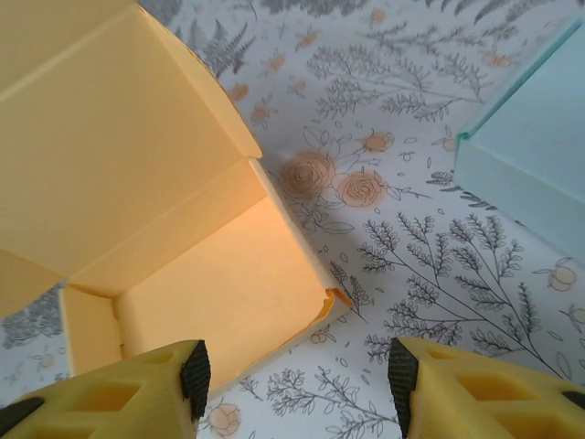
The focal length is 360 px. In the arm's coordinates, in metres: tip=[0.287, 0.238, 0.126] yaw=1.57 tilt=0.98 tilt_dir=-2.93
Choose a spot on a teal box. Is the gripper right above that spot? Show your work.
Teal box: pixel (531, 165)
Going straight down, the gripper lands at: (362, 385)
Offset right in the image ≈ 0.097 m
Offset up in the image ≈ 0.088 m
Image right, in the arm's axes = (cos(yaw), sin(yaw)) = (cos(1.57), sin(1.57)) = (0.001, 1.000)
Image up, in the arm's axes = (-sin(yaw), cos(yaw)) = (-1.000, 0.001)
Move = offset right × image right + offset up × image up = 0.097 × (0.001, 1.000) + 0.088 × (-1.000, 0.001) = (-0.088, 0.097) m
Target = tip + move = (0.287, 0.238) + (-0.088, 0.097) = (0.199, 0.335) m
Distance to move = √((-0.088)² + 0.097²) = 0.131 m
Lined up (within 0.02 m)? 0.131 ≥ 0.02, so no
